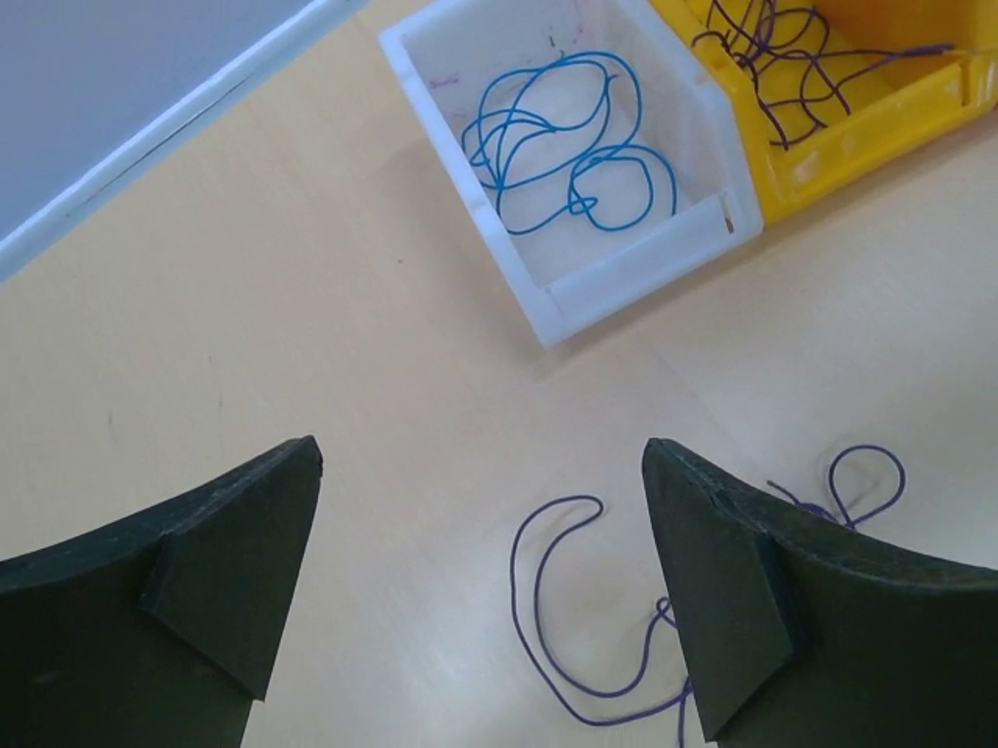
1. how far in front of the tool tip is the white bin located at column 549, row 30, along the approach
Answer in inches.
Something like 11.5in.
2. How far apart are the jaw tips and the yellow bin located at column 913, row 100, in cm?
Roughly 26.8cm.
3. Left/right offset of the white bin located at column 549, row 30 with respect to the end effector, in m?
From here, 0.033m to the right.
